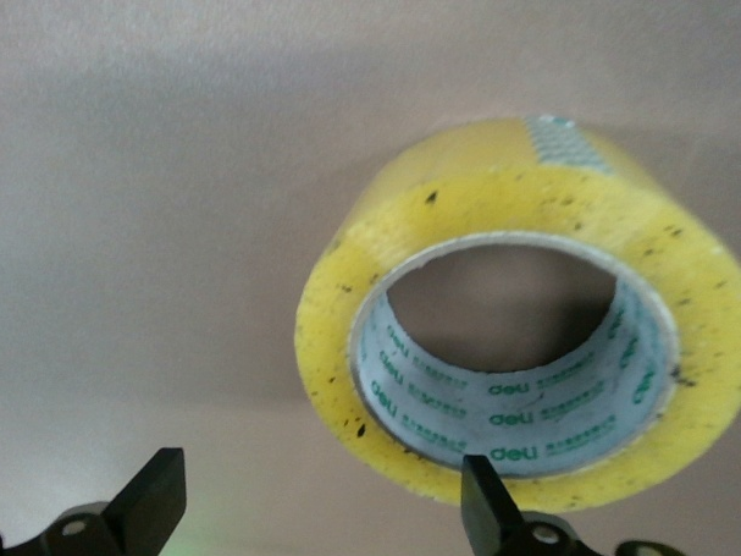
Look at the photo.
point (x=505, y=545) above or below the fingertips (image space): Below.
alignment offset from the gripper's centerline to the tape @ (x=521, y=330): 7.0 cm right and 5.0 cm up.
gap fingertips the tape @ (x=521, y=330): 8.7 cm.
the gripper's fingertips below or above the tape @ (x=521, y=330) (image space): Below.
